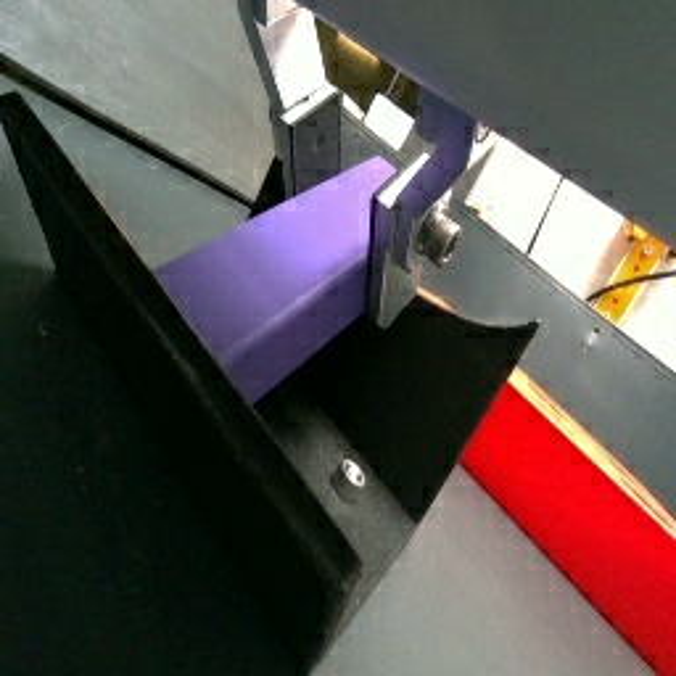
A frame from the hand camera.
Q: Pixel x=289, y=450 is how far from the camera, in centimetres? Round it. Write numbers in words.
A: thirteen centimetres
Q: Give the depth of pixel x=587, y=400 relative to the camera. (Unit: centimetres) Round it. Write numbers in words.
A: forty-nine centimetres
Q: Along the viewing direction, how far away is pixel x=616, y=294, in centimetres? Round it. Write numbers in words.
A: fifty-five centimetres
